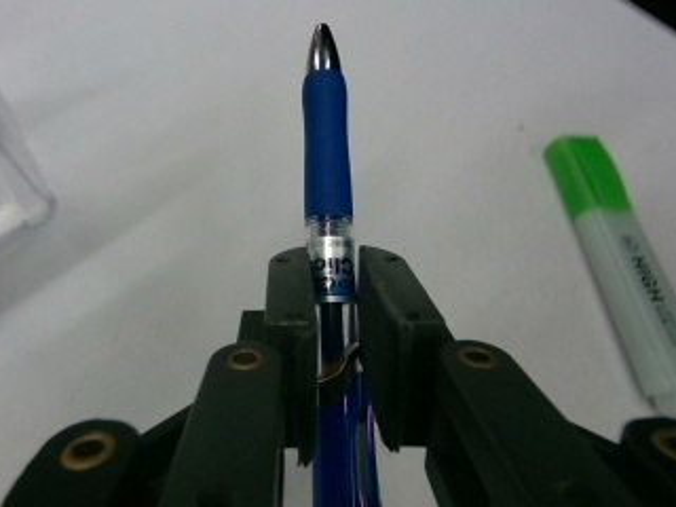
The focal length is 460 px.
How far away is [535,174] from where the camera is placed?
0.730 ft

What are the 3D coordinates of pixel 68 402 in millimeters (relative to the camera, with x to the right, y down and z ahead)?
(-81, 45, 130)

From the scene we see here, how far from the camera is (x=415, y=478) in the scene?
148 mm

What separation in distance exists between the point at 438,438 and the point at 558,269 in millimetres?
152

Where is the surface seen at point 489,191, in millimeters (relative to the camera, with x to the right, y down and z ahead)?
(67, -28, 211)

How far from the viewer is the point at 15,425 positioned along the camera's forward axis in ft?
0.407

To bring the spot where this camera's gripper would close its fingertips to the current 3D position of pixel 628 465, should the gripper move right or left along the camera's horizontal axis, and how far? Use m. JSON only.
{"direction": "right", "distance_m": 0.037}

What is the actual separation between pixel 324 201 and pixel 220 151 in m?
0.108

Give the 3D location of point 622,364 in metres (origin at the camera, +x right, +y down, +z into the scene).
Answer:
(0.110, 0.043, 0.188)

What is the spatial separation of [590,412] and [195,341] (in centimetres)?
14.4

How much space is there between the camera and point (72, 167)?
0.164m

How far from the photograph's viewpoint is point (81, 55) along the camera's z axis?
7.39 inches

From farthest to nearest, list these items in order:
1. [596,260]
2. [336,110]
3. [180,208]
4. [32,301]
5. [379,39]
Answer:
1. [379,39]
2. [596,260]
3. [180,208]
4. [32,301]
5. [336,110]

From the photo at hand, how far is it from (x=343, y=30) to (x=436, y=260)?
0.132 metres

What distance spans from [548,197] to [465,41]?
102 millimetres

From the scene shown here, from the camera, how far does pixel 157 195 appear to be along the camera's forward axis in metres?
0.168

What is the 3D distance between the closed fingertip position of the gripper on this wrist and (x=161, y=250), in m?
0.077

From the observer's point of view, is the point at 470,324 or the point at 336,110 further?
the point at 470,324

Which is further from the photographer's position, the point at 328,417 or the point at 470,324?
the point at 470,324

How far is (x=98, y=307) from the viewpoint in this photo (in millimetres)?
145

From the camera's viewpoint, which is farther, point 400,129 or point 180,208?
point 400,129

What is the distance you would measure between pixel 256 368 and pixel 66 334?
0.106 meters

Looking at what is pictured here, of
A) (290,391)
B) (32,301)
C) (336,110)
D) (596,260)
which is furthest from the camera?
(596,260)

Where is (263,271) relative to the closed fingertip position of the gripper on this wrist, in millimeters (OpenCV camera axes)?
(-26, -1, 52)

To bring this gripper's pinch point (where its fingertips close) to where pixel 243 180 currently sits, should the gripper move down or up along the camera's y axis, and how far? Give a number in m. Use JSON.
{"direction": "up", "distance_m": 0.037}

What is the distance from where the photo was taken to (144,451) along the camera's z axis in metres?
0.058

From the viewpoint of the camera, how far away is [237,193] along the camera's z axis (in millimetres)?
177
